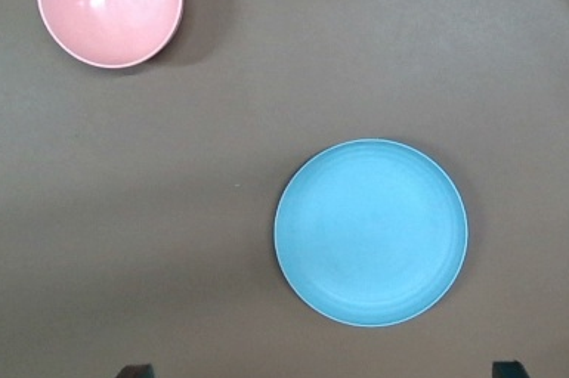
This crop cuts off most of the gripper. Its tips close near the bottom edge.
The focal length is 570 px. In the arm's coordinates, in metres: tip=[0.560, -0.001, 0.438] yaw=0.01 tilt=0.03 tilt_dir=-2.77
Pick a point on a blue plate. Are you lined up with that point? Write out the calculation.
Blue plate: pixel (371, 231)
Where the gripper would land: (360, 168)
Gap right in the image: about 0.011 m
Gap up in the image: about -0.068 m
Image right, in the arm's axes = (cos(yaw), sin(yaw)) = (cos(0.01), sin(0.01)) = (1.000, 0.010)
Image up, in the arm's axes = (-sin(yaw), cos(yaw)) = (-0.010, 1.000)
Move = gap right * image right + gap up * image up = 0.011 * (1.000, 0.010) + (-0.068) * (-0.010, 1.000) = (0.012, -0.068) m
Target = tip + move = (0.560, -0.001) + (0.012, -0.068) = (0.572, -0.069) m
Distance to move = sqrt(0.012^2 + (-0.068)^2) = 0.069 m
Lined up (within 0.02 m)? 0.069 >= 0.02, so no
